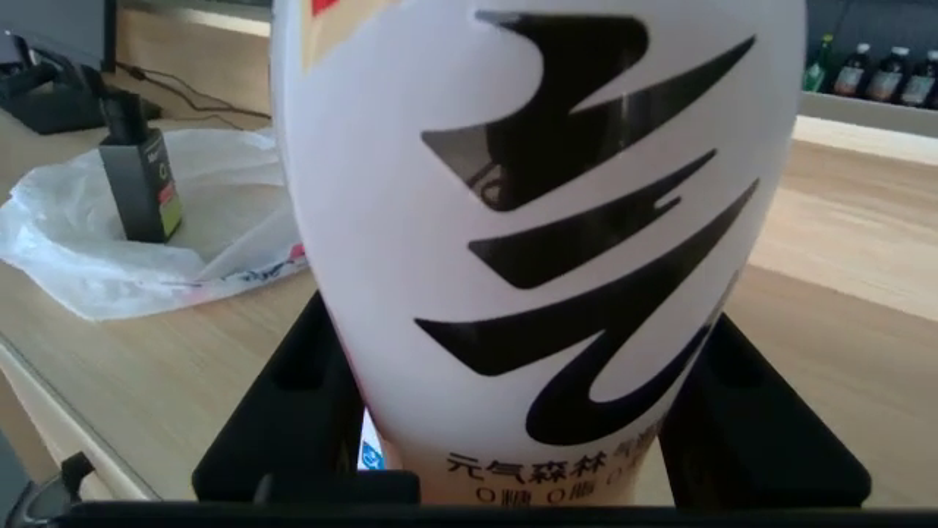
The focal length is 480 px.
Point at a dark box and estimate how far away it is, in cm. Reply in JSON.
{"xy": [139, 184], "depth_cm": 43.5}
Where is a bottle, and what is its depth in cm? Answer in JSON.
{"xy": [543, 250], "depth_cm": 5.7}
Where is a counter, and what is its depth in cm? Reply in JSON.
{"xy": [850, 295], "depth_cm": 48.0}
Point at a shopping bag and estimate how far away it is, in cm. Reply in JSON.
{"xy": [87, 258], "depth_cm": 35.3}
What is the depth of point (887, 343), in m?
0.415
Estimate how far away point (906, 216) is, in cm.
40.4
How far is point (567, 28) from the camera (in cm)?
4.6
